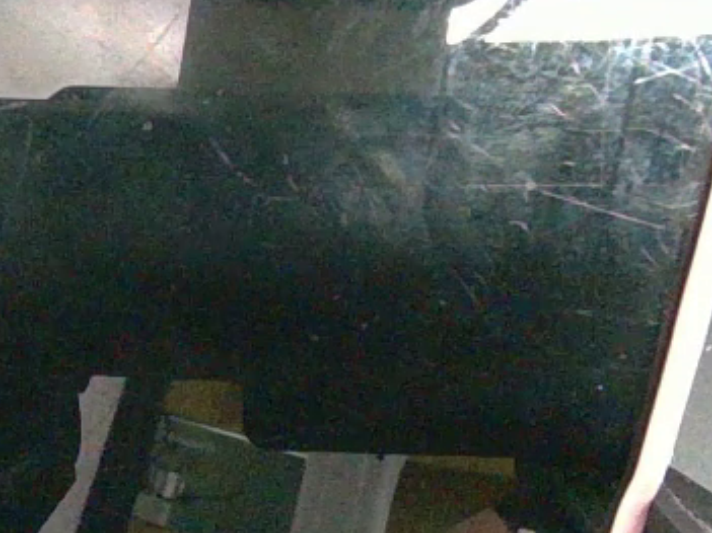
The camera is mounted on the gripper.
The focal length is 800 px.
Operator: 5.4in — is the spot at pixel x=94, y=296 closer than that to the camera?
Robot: Yes
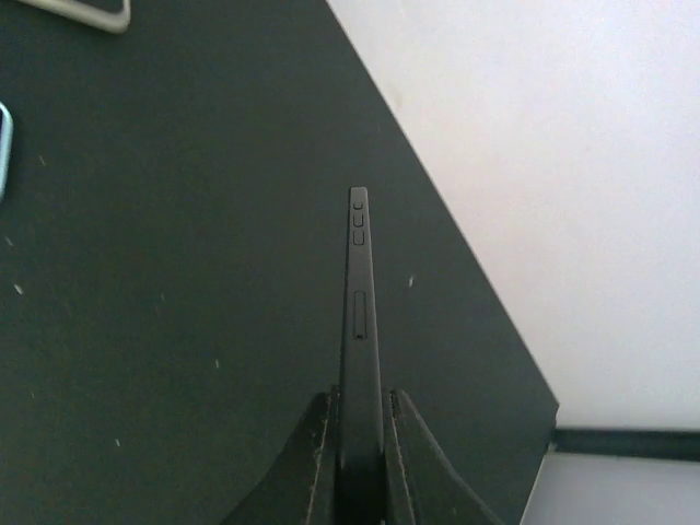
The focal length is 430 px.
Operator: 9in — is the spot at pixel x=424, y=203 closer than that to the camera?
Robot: No
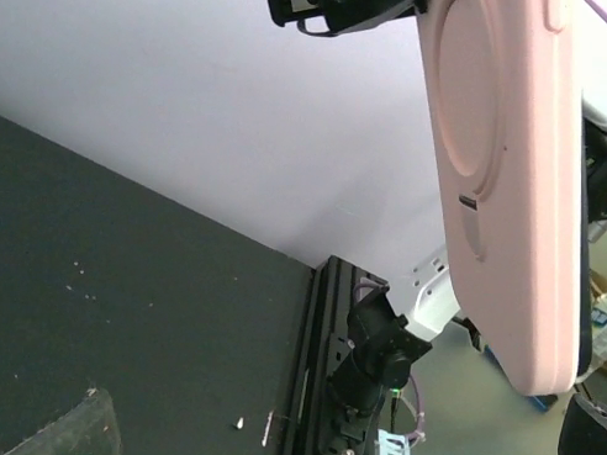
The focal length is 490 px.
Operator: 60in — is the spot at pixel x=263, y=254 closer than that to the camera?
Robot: Yes
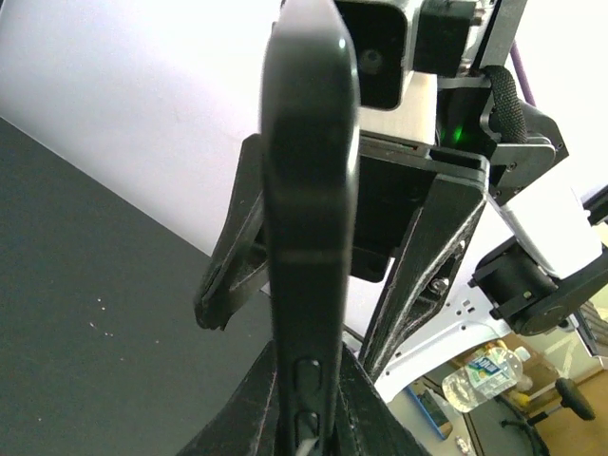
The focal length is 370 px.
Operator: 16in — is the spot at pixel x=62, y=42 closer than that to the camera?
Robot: No
